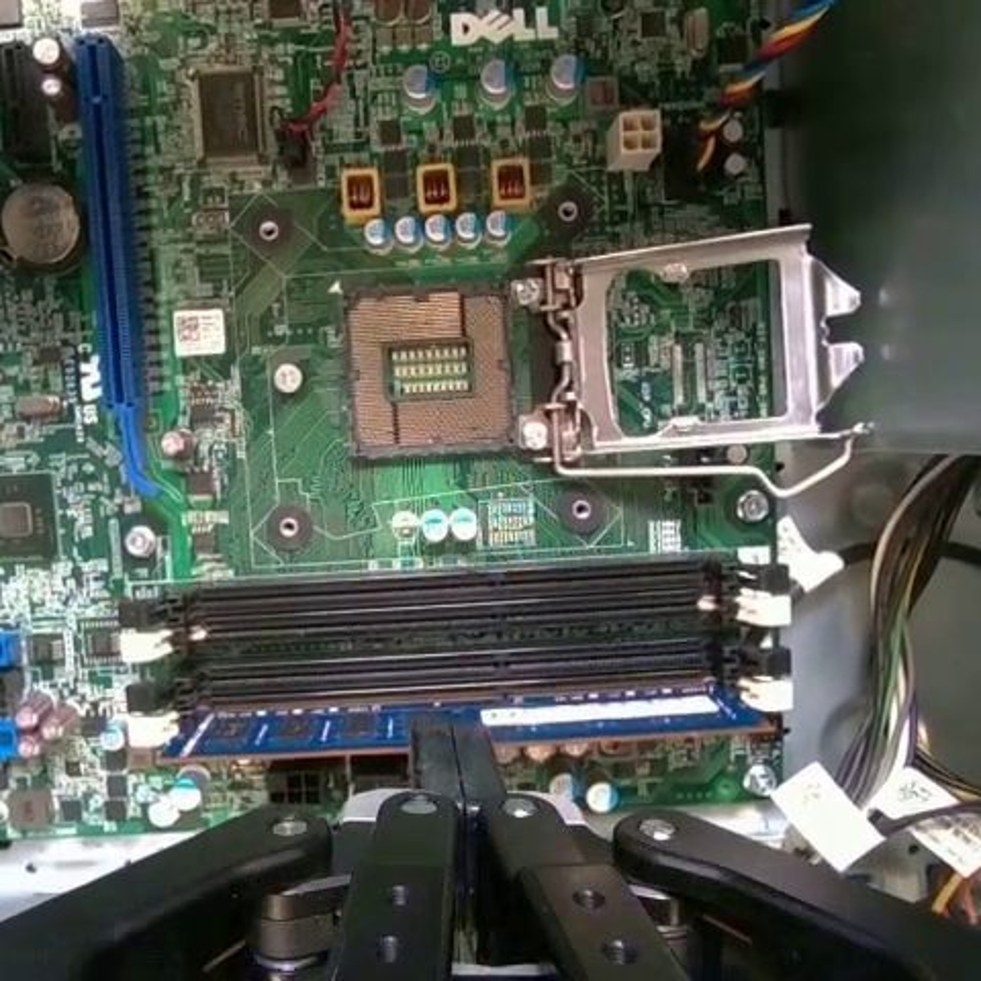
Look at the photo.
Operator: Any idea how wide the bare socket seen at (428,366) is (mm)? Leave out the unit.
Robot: 39
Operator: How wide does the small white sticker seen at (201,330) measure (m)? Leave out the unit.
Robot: 0.014
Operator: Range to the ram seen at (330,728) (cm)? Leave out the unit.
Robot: 19.3
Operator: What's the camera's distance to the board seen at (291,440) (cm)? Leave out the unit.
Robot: 20.7
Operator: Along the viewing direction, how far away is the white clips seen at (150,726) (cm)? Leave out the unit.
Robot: 19.5
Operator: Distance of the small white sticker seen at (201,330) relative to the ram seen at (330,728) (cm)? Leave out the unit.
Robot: 10.4
